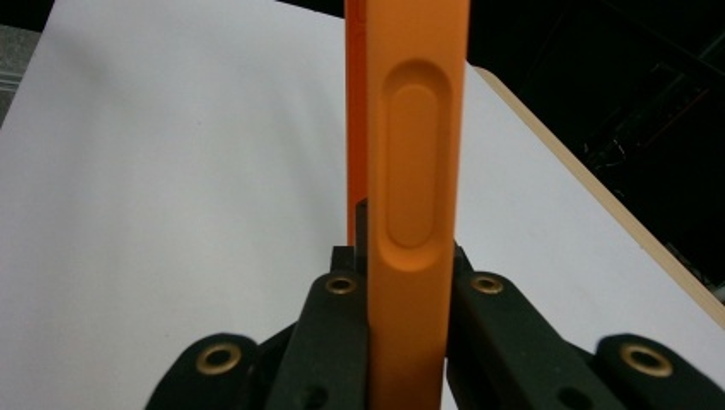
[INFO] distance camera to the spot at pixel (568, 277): 292 millimeters
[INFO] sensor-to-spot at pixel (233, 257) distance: 200 millimeters
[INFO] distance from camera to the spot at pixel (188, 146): 244 millimeters
